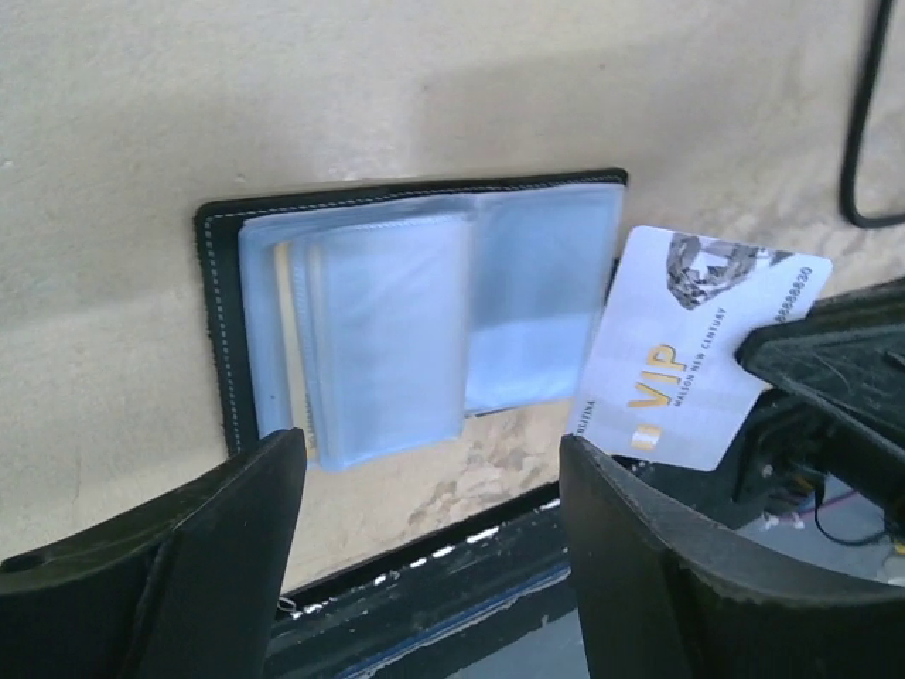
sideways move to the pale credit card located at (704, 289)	Right 0.074m.
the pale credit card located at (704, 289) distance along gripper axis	0.040m.
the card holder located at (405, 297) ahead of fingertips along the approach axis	0.065m.
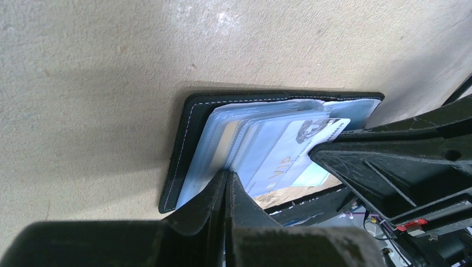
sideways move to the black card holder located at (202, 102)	Left 0.009m.
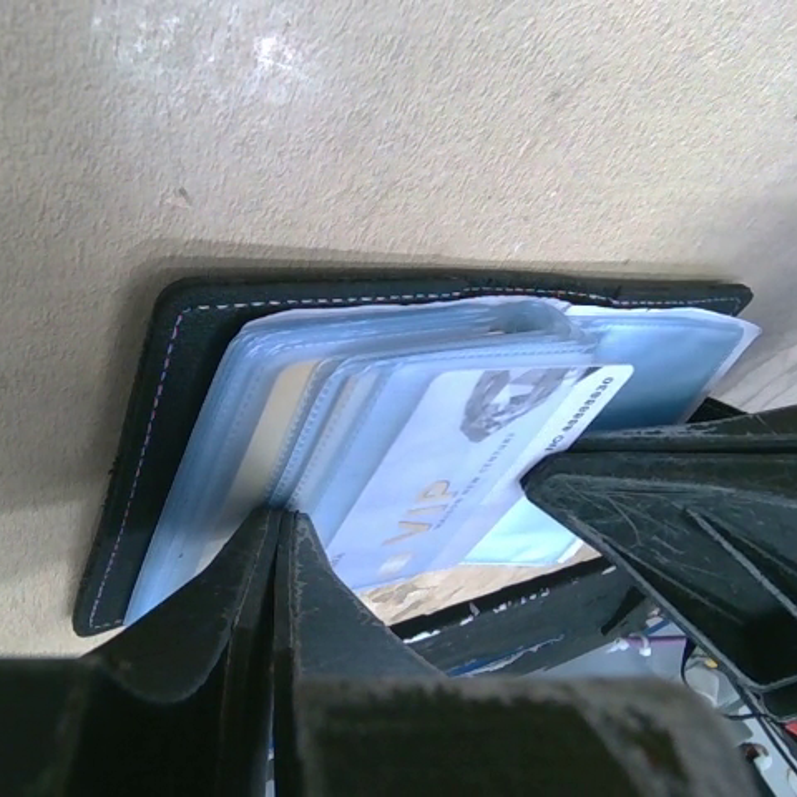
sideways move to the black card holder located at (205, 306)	Left 0.009m.
